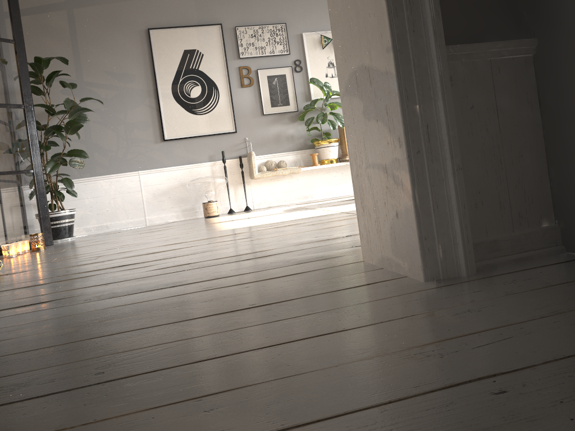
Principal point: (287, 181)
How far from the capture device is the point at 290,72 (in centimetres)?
574

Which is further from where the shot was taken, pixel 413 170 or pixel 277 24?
pixel 277 24

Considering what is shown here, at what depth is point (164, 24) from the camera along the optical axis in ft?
17.9

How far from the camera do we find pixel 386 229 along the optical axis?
56.7 inches

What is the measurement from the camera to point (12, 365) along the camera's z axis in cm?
104

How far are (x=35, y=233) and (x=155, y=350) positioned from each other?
3663 millimetres

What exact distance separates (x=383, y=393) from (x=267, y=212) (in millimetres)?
4138

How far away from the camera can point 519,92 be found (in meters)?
1.37

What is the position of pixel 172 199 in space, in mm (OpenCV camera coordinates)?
(-1257, 196, 5439)

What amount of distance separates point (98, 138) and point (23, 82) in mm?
1159

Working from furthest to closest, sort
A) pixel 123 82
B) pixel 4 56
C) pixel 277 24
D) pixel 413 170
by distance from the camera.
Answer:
pixel 277 24 > pixel 123 82 > pixel 4 56 > pixel 413 170

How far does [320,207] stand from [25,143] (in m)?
2.58

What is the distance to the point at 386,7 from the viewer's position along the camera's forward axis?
125 cm

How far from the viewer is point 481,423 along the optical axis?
1.88ft

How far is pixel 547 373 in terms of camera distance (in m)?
0.67

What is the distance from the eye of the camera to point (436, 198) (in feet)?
4.13

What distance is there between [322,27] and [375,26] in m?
4.76

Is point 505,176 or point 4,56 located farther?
point 4,56

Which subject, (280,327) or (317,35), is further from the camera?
(317,35)

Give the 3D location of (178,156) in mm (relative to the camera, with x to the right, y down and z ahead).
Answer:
(-1195, -272, 5466)

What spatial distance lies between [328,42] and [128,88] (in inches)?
91.6

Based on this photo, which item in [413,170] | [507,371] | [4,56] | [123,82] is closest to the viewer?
[507,371]

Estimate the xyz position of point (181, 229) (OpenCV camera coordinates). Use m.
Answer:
(-0.88, 0.40, 4.14)
